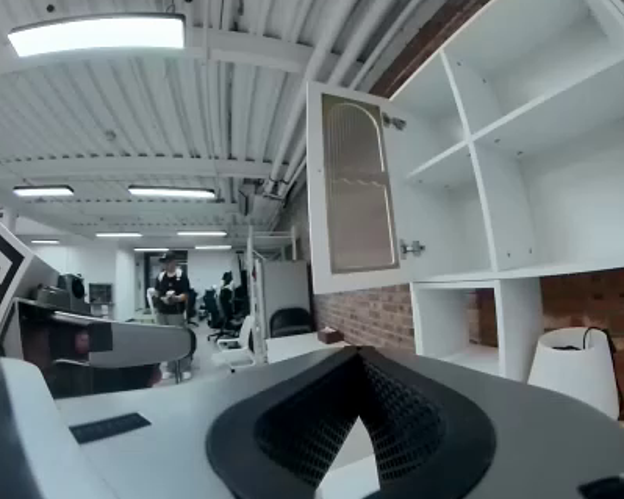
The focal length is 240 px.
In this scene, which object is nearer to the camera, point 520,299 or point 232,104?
point 520,299

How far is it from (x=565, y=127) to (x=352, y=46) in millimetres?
1182

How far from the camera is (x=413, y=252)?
65.8cm

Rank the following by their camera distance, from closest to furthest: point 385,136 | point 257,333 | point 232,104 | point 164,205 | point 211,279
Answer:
point 385,136 → point 232,104 → point 257,333 → point 164,205 → point 211,279

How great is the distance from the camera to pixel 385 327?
1341 mm

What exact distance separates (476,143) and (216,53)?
5.470 feet

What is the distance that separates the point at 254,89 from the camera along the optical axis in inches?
74.74

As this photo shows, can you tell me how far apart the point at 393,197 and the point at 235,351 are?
287.9cm

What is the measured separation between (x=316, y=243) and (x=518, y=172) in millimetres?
592

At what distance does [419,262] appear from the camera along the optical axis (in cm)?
65.9

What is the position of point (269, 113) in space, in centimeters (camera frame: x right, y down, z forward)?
(-47.7, -136.1, 221.8)

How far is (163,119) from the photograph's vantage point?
2106 mm

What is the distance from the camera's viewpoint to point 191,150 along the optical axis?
9.263 feet

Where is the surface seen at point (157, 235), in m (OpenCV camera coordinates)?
(-3.014, -0.224, 4.394)

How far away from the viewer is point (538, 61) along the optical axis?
0.345 m

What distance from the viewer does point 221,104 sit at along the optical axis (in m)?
1.996

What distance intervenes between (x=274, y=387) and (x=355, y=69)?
6.005 ft

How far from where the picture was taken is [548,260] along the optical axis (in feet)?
1.389

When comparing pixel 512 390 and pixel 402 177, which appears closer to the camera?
pixel 512 390

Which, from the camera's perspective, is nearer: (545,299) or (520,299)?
(520,299)

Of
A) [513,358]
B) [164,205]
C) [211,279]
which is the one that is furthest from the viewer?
[211,279]

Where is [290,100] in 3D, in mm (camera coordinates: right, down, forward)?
(-260, -1396, 2033)

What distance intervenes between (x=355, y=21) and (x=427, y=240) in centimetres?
152.4
